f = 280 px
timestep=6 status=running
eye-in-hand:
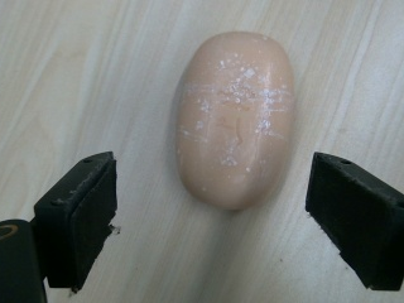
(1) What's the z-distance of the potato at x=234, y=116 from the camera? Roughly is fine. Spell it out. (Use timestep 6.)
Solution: One hundred thirty millimetres.
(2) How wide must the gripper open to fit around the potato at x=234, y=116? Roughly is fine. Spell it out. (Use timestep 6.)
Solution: Fifty-eight millimetres.
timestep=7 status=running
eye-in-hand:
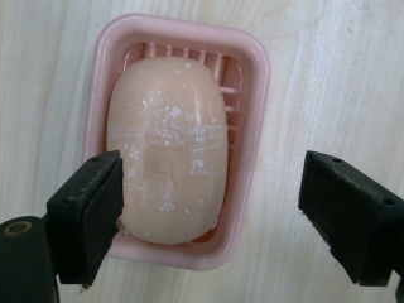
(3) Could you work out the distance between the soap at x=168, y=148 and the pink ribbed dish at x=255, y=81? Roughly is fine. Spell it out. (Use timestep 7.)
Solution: Fifty-one millimetres.
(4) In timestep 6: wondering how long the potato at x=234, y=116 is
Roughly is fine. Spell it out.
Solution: Ninety millimetres.
